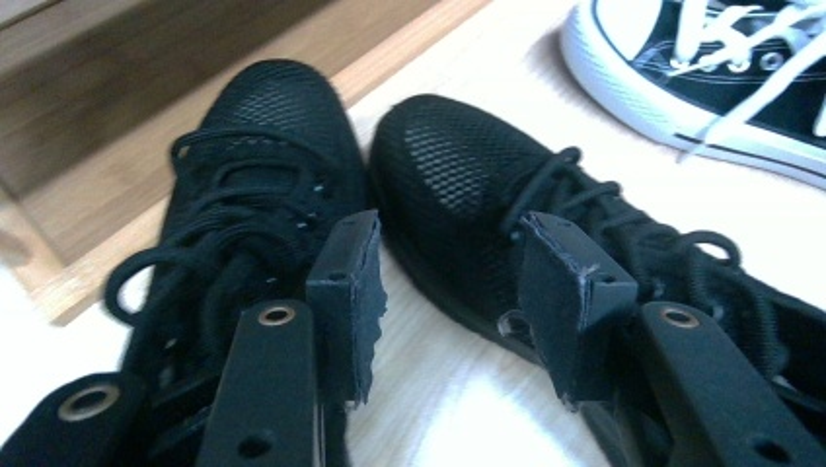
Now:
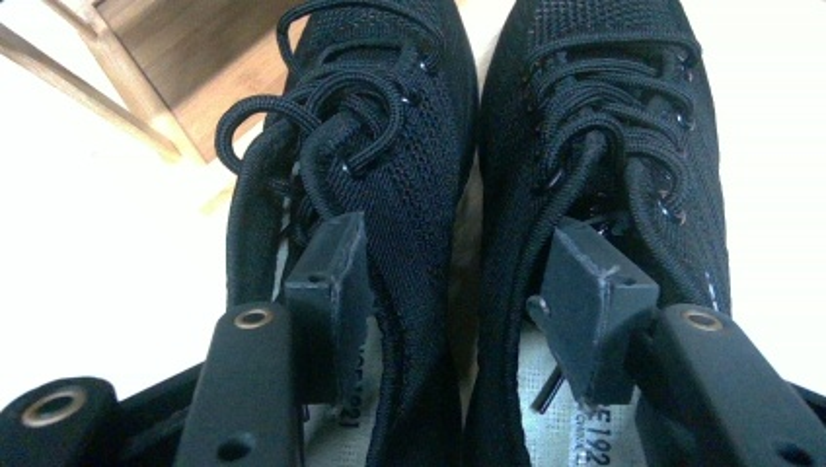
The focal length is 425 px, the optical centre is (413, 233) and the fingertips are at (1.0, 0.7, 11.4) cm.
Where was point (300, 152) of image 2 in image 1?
[196, 298]
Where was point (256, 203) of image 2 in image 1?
[148, 349]
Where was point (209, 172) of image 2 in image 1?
[70, 275]
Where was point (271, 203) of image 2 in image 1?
[161, 349]
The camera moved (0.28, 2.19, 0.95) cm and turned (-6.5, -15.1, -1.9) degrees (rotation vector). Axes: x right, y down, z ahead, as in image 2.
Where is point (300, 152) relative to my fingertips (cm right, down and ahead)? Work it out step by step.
Same point in image 1: (196, 298)
Lens distortion: small
Without the rotation = (196, 298) rotated by (6.5, 15.1, 1.9) degrees = (323, 241)
Shift in y = 241 - 152 = 89 px
Pixels from centre = 241 - 233 = 8 px
Depth = (focal length * move down - pixels from centre * move ahead) / shift = (425 * 2.19 - 8 * 0.95) / 89 = (930.75 - 7.6) / 89 = 923.15 / 89 = 10.4 cm
Right of the camera = (x - centre x) * depth / focal length = (300 - 413) * 10.4 / 425 = -2.8 cm
Down from the camera = (y - centre y) * depth / focal length = (152 - 233) * 10.4 / 425 = -2.0 cm
From the fingertips = (right, down, depth) - fingertips = (-2.8, -2.0, 10.4) - (1.0, 0.7, 11.4) = (-3.8, -2.7, -1.0) cm
Between the fingers? no
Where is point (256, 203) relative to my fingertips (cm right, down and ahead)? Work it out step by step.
Same point in image 1: (148, 349)
Lens distortion: small
Without the rotation = (148, 349) rotated by (6.5, 15.1, 1.9) degrees = (286, 282)
Shift in y = 282 - 203 = 79 px
Pixels from centre = 282 - 233 = 49 px
Depth = (focal length * move down - pixels from centre * move ahead) / shift = (425 * 2.19 - 49 * 0.95) / 79 = (930.75 - 46.55) / 79 = 884.2 / 79 = 11.2 cm
Right of the camera = (x - centre x) * depth / focal length = (256 - 413) * 11.2 / 425 = -4.1 cm
Down from the camera = (y - centre y) * depth / focal length = (203 - 233) * 11.2 / 425 = -0.8 cm
From the fingertips = (right, down, depth) - fingertips = (-4.1, -0.8, 11.2) - (1.0, 0.7, 11.4) = (-5.1, -1.5, -0.2) cm
Between the fingers? no
